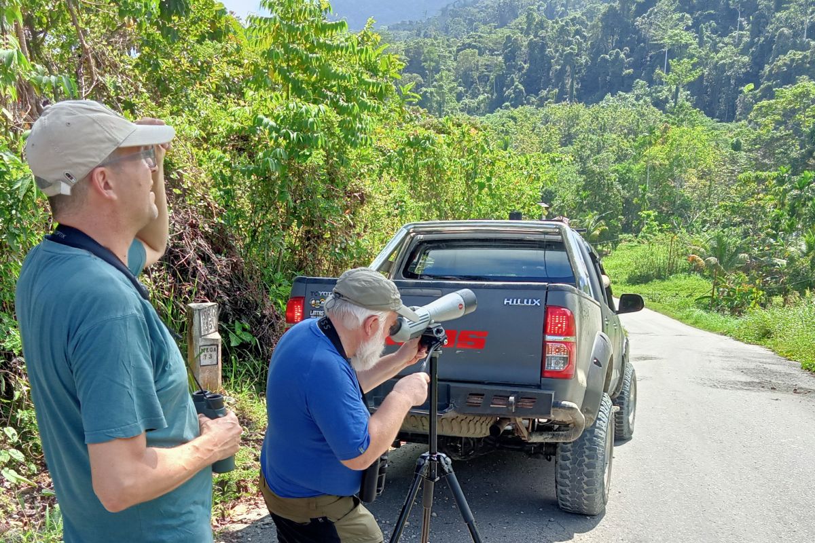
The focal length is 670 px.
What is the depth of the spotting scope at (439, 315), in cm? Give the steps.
Opposite edges: (389, 335), (475, 295)
True span: about 37.9 cm
Span in the image = sqrt((475 - 389)^2 + (335 - 295)^2) = 95 px
Depth = focal length * true span / span in the image = 670 * 37.9 / 95 = 267.3 cm
